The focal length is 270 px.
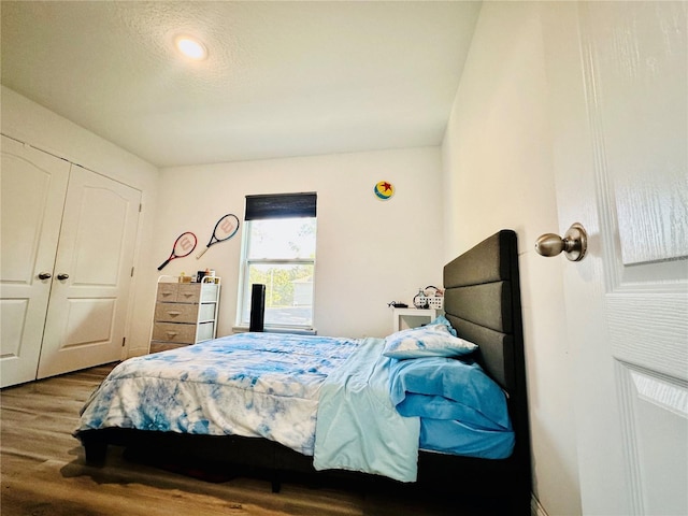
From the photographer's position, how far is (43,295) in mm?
2660

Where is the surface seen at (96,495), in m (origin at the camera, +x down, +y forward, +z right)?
(1.05, 1.21, -1.10)

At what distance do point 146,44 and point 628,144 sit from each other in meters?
2.76

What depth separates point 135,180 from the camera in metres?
3.57

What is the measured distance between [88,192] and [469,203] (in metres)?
3.89

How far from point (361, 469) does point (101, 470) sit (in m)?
1.34

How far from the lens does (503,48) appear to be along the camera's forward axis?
134 cm

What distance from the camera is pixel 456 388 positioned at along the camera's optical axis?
3.57 ft

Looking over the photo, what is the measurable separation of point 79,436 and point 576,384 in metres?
2.11

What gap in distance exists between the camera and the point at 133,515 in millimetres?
1109

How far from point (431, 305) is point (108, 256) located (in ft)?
12.3

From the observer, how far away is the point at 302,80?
2.25m

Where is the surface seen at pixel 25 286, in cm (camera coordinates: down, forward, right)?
(26, 253, -294)

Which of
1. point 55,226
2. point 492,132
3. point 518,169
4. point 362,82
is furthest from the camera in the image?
point 55,226

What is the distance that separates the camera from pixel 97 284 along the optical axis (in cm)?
315

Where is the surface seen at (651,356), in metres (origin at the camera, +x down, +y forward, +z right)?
(0.13, 0.35, 0.40)

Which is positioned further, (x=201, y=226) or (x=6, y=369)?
(x=201, y=226)

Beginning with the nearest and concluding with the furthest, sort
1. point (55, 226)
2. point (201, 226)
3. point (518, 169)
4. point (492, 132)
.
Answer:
1. point (518, 169)
2. point (492, 132)
3. point (55, 226)
4. point (201, 226)

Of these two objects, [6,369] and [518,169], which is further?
[6,369]

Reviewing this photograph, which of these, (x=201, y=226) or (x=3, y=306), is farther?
(x=201, y=226)

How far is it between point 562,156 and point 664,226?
279mm

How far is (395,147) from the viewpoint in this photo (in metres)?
3.28

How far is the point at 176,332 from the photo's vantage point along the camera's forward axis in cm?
304
